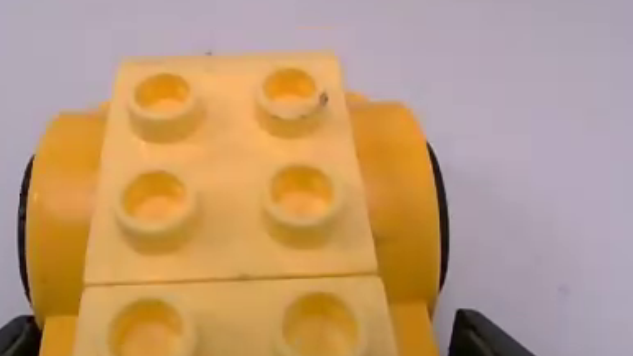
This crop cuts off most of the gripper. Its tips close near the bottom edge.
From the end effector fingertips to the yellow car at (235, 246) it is 3 cm.
